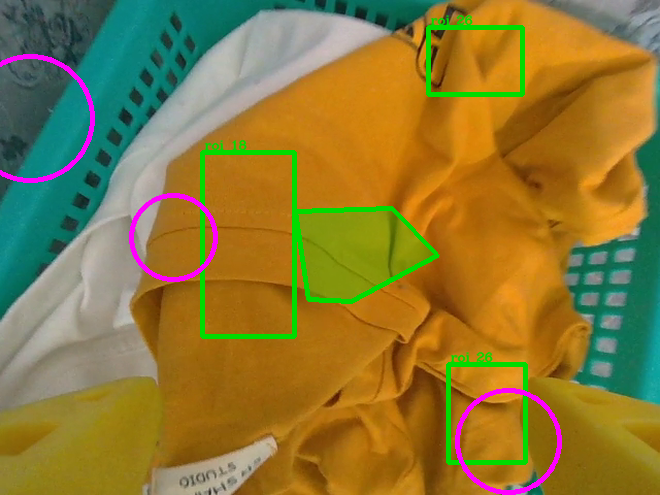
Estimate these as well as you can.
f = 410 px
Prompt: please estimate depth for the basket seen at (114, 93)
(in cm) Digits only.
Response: 16.6

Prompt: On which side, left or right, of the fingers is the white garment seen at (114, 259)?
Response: left

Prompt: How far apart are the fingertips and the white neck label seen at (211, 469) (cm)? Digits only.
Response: 4.1

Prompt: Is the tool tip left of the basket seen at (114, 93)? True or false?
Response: false

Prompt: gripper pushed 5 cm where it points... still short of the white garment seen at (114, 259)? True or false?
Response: true

